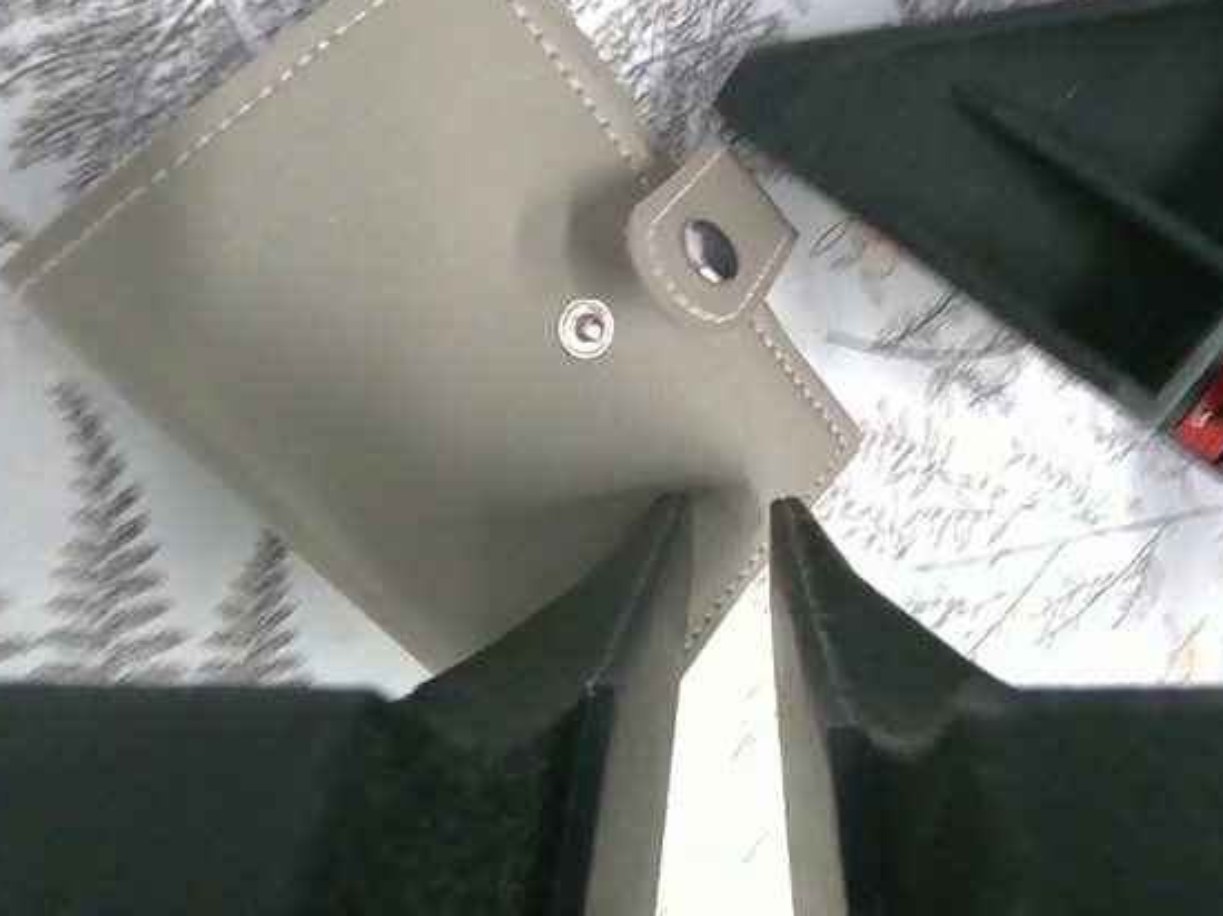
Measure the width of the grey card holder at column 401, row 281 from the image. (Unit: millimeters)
I'd put it at 101 mm.
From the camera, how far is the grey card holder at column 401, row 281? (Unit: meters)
That's 0.120 m.
